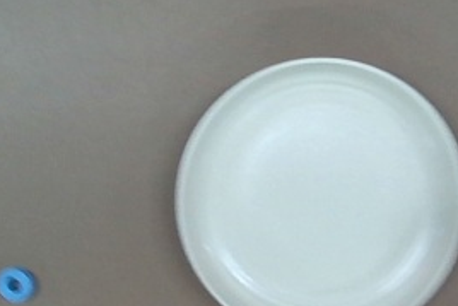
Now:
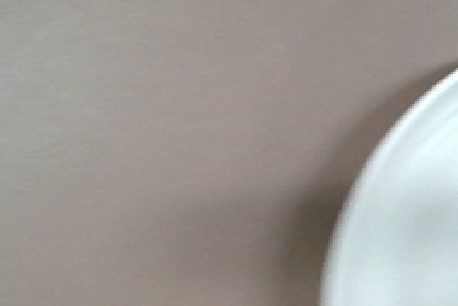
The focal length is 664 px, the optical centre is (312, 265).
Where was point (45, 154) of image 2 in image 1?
[51, 110]
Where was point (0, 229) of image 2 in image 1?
[29, 146]
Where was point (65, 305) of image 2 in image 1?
[58, 187]
